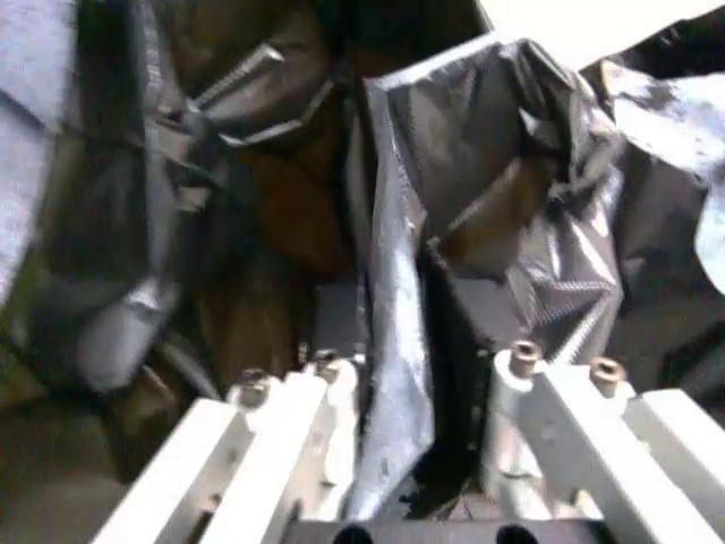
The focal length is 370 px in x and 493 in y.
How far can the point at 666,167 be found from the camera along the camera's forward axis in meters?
0.252

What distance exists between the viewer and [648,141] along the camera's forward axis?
232 mm

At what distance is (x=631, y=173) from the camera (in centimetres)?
27.5

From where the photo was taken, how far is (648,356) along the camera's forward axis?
32.2cm

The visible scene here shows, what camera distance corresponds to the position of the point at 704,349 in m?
0.295

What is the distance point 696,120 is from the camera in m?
0.222

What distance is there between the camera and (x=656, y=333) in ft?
1.045

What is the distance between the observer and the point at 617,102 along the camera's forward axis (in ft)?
0.766
